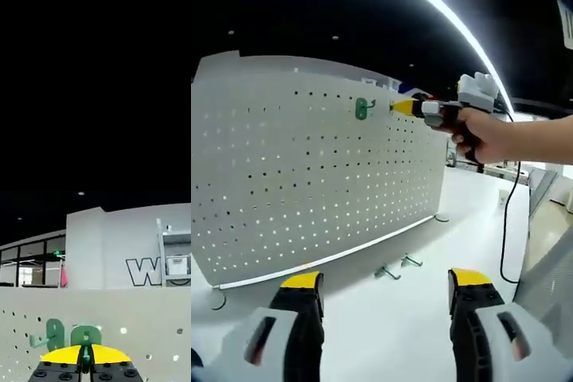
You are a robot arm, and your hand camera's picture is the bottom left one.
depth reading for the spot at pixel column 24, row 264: 4.13m.
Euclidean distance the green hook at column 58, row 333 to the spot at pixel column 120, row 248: 2.65m.
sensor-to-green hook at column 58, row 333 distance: 0.17m.
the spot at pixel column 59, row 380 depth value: 0.06m.
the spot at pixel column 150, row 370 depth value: 0.13m.
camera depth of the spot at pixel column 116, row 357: 0.09m.
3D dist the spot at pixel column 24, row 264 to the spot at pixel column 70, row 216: 2.09m.
